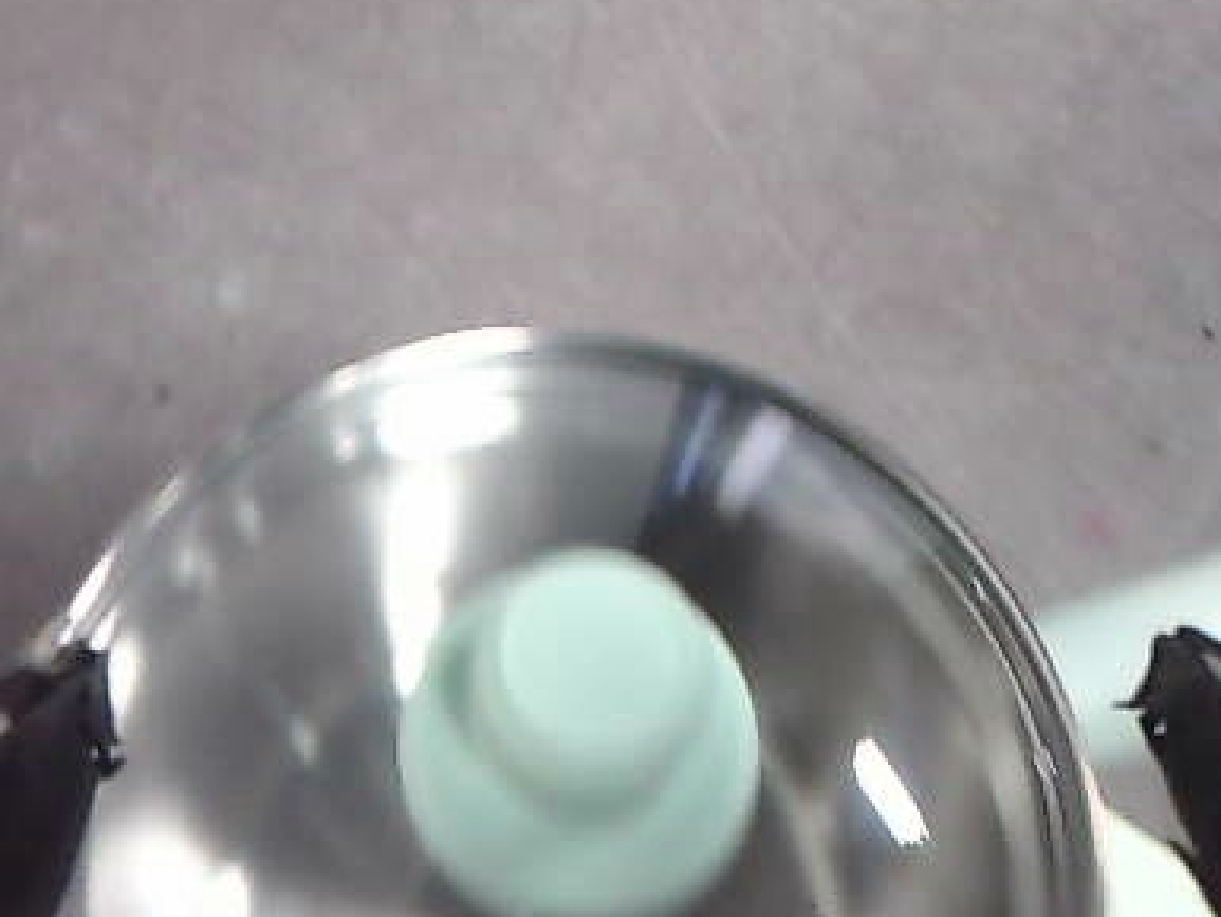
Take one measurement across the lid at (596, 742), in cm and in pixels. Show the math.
True size ≈ 5.0 cm
Opposite edges: (398, 742), (759, 742)
Size in the image = 759 - 398 = 361 px
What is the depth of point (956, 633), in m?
0.236
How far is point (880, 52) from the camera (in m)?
0.535
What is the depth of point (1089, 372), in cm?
45.6
